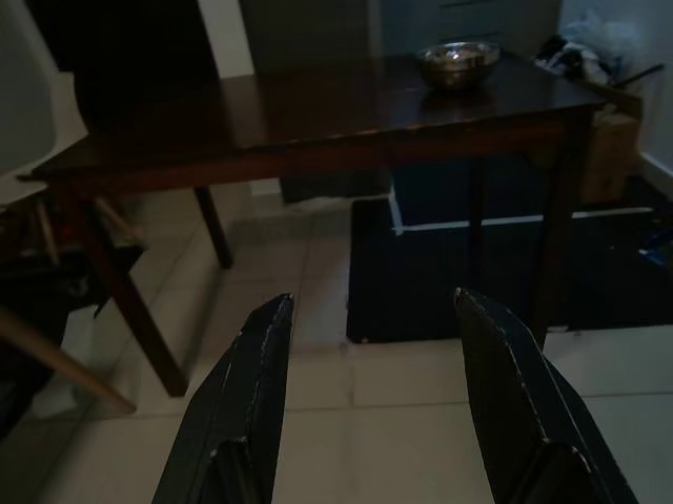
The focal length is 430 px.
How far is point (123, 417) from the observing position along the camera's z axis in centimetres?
102.4

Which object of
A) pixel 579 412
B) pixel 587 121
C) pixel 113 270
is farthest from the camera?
pixel 113 270

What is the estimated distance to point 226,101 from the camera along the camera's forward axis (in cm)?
99.8

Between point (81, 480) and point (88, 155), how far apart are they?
0.68 metres

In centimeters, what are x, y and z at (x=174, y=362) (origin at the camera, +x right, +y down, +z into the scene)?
(-39.7, 26.5, 102.0)

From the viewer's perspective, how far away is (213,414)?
0.07 m

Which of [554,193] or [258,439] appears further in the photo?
[554,193]

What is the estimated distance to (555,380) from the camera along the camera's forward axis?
73 mm

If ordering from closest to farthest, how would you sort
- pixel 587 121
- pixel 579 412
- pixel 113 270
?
pixel 579 412, pixel 587 121, pixel 113 270

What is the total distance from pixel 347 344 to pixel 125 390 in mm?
580

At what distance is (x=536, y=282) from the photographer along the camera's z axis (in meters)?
0.87

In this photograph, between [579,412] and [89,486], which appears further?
[89,486]

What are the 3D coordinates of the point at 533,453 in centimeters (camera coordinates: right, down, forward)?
(3.1, 3.3, 6.9)

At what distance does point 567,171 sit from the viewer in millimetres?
713

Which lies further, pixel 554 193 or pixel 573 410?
pixel 554 193

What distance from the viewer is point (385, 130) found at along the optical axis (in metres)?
0.68

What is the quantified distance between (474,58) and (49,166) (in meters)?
0.79

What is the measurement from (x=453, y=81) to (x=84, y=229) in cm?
74.0

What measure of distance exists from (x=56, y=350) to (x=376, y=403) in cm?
69.0

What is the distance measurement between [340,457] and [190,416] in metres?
0.90

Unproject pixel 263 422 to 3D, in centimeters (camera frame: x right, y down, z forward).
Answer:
(-1.4, 3.0, 7.6)

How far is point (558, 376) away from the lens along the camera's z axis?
7.4 cm

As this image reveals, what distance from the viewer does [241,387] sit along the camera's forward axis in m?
0.08
